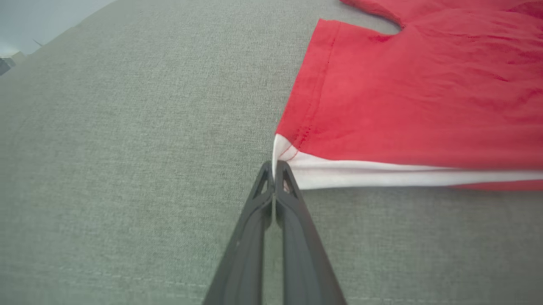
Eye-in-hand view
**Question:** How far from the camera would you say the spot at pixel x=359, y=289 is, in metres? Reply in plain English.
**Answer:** Measured from the camera, the spot at pixel x=359, y=289 is 0.103 m away.

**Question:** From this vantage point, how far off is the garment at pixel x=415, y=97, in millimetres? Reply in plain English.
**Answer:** The garment at pixel x=415, y=97 lies at roughly 152 mm from the camera.

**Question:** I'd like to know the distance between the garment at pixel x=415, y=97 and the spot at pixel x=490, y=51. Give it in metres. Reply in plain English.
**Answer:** The vector from the garment at pixel x=415, y=97 to the spot at pixel x=490, y=51 has a length of 0.106 m.

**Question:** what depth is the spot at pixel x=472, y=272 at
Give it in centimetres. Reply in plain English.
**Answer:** The camera is separated from the spot at pixel x=472, y=272 by 10.3 cm.

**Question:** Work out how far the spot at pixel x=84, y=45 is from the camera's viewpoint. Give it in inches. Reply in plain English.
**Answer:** The distance between the lens and the spot at pixel x=84, y=45 is 8.4 in.

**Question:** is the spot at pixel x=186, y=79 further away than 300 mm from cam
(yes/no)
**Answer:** no

